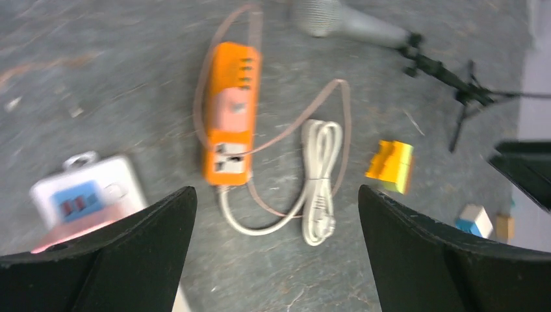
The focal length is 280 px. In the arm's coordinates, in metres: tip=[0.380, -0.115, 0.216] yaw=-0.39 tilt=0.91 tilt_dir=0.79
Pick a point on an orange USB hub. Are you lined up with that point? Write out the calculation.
Orange USB hub: at (232, 95)
Where the gripper would land, going straight down: (204, 164)
Gap right in the picture ≈ 0.018 m
Gap up in the picture ≈ 0.070 m
Picture right, in the arm's axes = (cos(yaw), sin(yaw)) = (cos(-0.39), sin(-0.39)) = (0.925, -0.380)
Picture up, in the arm's axes = (-sin(yaw), cos(yaw)) = (0.380, 0.925)
Move = gap right × picture right + gap up × picture up = 0.018 × (0.925, -0.380) + 0.070 × (0.380, 0.925) = (0.043, 0.058) m
Goal = tip + move = (0.380, -0.115) + (0.043, 0.058) = (0.423, -0.057) m
Length of the move = √(0.043² + 0.058²) = 0.072 m
Lined up (within 0.02 m)? 0.072 ≥ 0.02, so no
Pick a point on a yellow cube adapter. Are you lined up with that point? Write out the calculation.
Yellow cube adapter: at (389, 170)
Where the gripper would land, going straight down: (204, 164)
Gap right in the picture ≈ 0.282 m
Gap up in the picture ≈ -0.023 m
Picture right, in the arm's axes = (cos(yaw), sin(yaw)) = (cos(-0.39), sin(-0.39)) = (0.925, -0.380)
Picture up, in the arm's axes = (-sin(yaw), cos(yaw)) = (0.380, 0.925)
Move = gap right × picture right + gap up × picture up = 0.282 × (0.925, -0.380) + (-0.023) × (0.380, 0.925) = (0.252, -0.128) m
Goal = tip + move = (0.380, -0.115) + (0.252, -0.128) = (0.632, -0.243) m
Length of the move = √(0.252² + (-0.128)²) = 0.283 m
Lined up (within 0.02 m)? 0.283 ≥ 0.02, so no
